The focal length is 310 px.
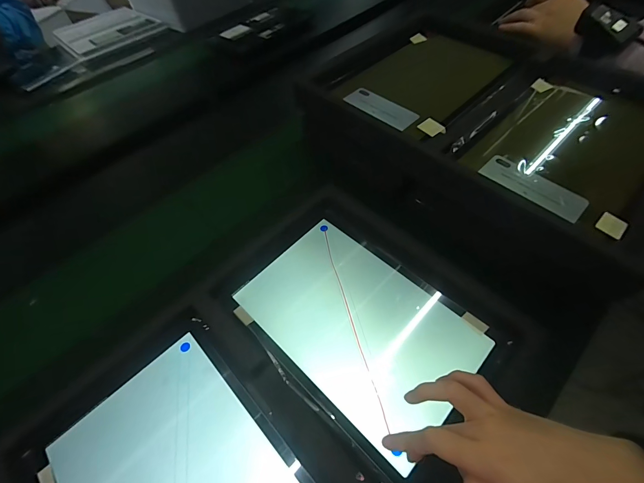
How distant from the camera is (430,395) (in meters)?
0.246

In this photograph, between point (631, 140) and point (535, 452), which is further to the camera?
point (631, 140)

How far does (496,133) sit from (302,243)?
0.847 feet

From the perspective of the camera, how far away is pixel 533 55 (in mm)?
424

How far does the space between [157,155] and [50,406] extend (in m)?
0.428

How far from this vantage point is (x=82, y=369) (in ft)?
1.077

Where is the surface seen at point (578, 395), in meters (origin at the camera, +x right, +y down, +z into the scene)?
(0.755, 0.452, 0.926)

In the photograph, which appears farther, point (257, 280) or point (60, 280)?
point (60, 280)

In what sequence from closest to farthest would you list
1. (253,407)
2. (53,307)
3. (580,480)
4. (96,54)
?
1. (580,480)
2. (253,407)
3. (53,307)
4. (96,54)

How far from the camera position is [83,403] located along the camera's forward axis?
0.991 feet

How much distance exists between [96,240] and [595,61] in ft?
2.484

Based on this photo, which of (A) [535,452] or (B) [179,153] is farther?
(B) [179,153]

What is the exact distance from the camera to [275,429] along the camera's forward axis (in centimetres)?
27.6

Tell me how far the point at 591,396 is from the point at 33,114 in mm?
1607

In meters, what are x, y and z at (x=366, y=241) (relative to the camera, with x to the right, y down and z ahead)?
(0.053, 0.000, 0.376)

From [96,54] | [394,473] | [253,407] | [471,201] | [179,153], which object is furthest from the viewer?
[96,54]

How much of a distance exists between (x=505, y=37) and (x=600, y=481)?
51.4 centimetres

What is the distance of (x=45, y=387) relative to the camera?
0.317 m

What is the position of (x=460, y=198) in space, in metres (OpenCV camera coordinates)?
(0.149, -0.046, 0.339)

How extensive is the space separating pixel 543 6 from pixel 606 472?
1.914 feet

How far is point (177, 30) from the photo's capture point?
85.7 cm

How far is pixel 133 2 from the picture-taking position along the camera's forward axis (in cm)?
94.4

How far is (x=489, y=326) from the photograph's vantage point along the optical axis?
31.4 cm
